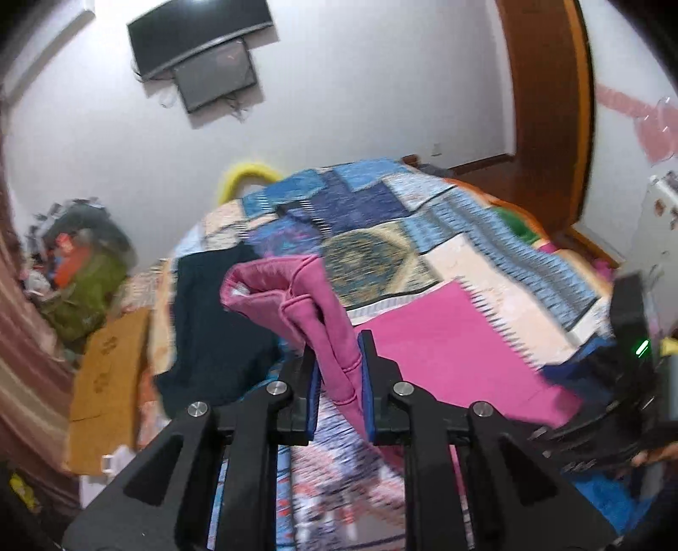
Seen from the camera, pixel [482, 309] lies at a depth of 31.9 centimetres.
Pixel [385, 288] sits 39.2 centimetres from the camera.
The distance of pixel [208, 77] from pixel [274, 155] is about 61.1 centimetres.
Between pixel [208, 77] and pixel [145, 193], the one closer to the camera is pixel [208, 77].
